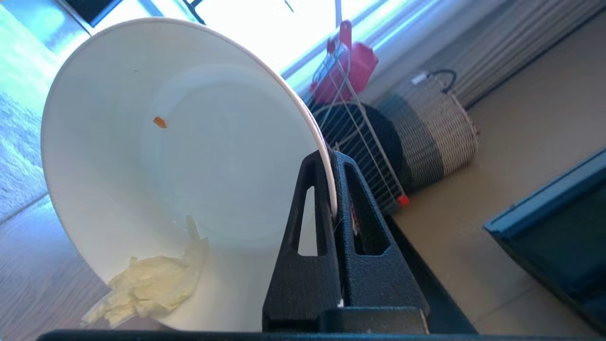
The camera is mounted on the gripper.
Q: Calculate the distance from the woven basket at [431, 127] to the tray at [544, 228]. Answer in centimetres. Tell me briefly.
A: ~53.3 cm
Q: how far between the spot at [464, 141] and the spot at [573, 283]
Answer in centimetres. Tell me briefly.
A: 63.8 cm or so.
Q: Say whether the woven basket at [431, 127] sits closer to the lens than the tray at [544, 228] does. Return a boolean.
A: False
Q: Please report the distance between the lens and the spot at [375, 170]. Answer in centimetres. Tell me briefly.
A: About 125.6 cm from the camera.
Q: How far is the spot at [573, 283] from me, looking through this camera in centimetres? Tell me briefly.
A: 67.2 cm or so.
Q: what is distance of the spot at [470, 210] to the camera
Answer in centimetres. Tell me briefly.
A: Around 114.8 cm.
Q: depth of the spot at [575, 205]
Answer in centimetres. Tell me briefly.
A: Depth: 77.3 cm.
